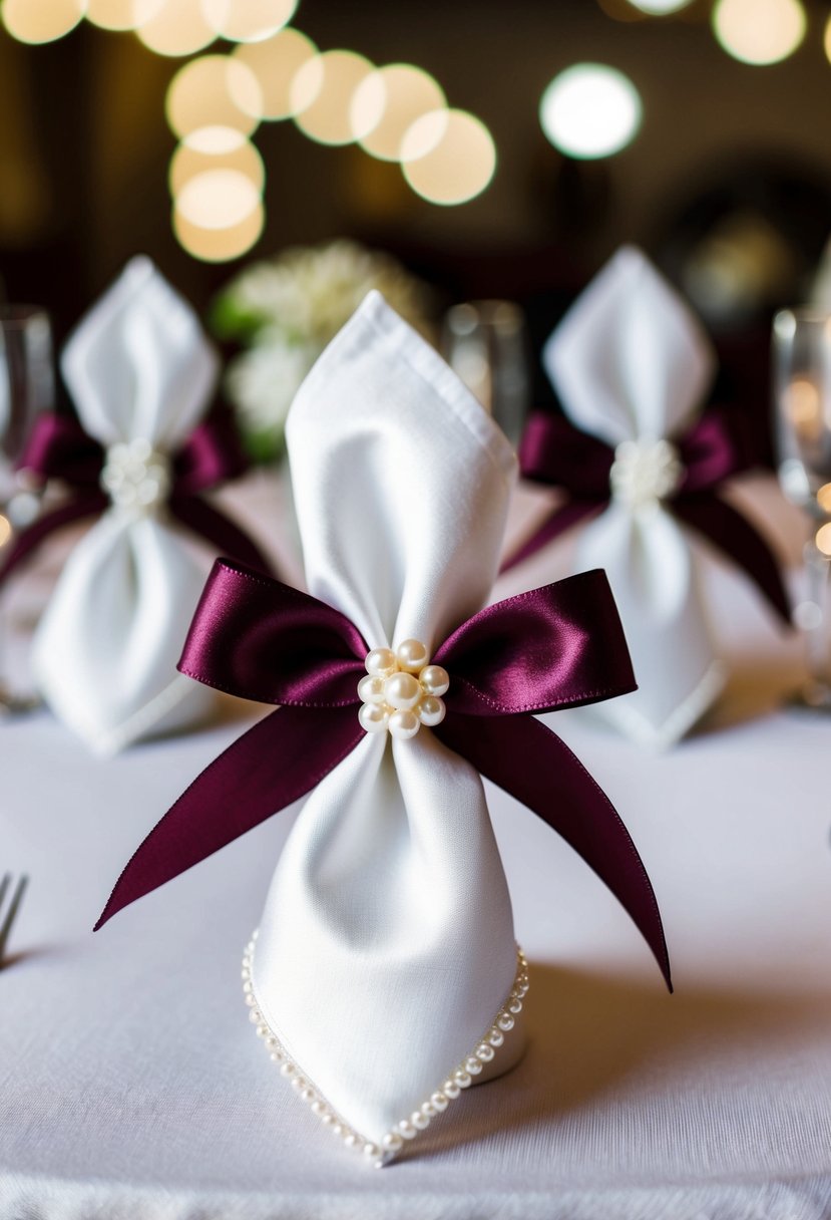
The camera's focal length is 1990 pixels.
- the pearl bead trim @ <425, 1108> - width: 7.2 centimetres
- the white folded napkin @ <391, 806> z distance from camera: 57.2 centimetres
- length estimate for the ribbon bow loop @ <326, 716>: 13.1 centimetres
